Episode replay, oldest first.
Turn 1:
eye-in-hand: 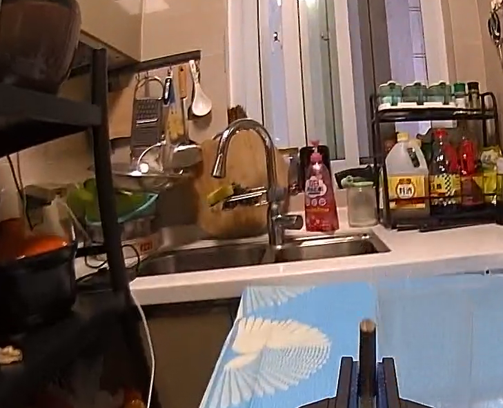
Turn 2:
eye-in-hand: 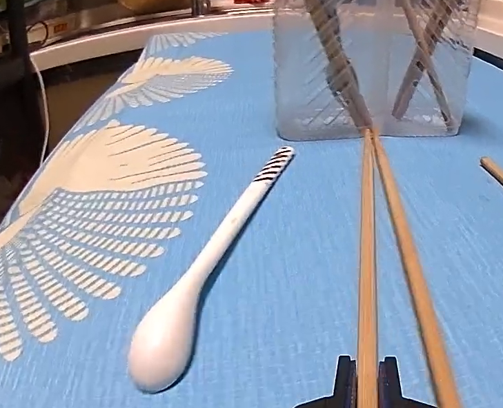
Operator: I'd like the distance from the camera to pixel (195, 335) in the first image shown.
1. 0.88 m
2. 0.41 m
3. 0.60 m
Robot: 1
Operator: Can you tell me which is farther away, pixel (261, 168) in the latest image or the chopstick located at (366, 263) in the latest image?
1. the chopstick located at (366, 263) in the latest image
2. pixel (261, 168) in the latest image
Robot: 2
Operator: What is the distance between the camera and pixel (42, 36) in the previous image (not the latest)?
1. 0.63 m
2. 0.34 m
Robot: 1
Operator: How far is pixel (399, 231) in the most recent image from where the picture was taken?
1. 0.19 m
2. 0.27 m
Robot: 1
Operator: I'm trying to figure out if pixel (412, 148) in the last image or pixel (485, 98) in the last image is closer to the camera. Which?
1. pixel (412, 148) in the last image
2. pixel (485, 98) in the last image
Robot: 1
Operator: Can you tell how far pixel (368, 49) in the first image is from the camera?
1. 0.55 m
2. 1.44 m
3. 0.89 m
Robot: 2
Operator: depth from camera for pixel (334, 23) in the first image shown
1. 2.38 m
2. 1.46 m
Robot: 2
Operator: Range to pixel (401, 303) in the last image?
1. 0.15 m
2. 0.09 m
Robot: 1
